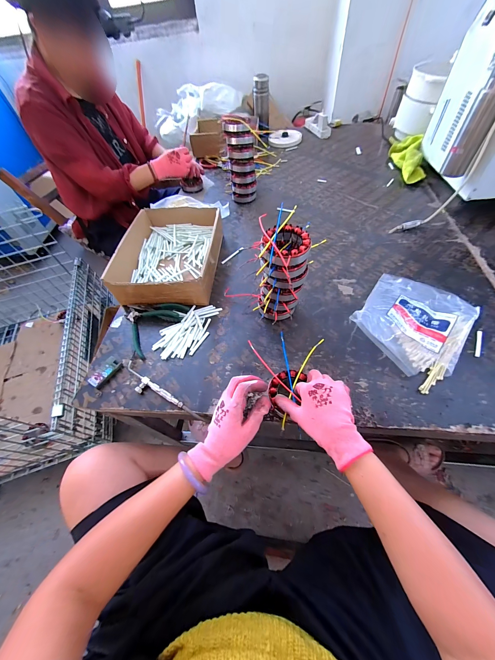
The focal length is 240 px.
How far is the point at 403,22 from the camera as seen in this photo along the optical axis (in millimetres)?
956

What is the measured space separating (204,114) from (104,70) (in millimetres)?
587

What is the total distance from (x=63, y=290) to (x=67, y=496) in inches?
44.04

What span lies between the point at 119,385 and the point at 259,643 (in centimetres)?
43.2

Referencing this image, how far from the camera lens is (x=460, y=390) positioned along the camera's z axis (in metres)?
0.422

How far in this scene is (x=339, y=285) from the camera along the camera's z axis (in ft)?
1.966

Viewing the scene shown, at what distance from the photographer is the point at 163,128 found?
4.151 ft

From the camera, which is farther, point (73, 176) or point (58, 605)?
point (73, 176)

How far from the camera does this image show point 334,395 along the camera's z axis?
351 millimetres

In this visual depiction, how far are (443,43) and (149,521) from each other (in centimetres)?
177.7

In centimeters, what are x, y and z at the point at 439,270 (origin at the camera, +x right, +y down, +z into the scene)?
(48.4, -15.1, 59.8)

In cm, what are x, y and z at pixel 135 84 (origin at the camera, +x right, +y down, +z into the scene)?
(-68.2, -148.9, 143.7)

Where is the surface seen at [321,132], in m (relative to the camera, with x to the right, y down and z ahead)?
(0.346, -0.916, 1.100)

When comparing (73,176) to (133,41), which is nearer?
(73,176)

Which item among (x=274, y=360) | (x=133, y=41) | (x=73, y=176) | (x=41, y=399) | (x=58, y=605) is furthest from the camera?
(x=133, y=41)

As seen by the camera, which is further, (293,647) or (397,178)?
(397,178)

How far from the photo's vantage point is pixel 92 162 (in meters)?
0.742

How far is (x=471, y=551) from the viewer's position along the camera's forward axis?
37.1 centimetres

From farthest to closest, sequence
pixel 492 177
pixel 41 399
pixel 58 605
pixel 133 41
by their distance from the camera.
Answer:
1. pixel 133 41
2. pixel 41 399
3. pixel 492 177
4. pixel 58 605

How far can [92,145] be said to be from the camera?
2.584ft

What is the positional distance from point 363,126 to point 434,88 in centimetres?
37.4

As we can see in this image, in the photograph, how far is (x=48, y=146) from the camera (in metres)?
0.739

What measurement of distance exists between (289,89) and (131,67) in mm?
942
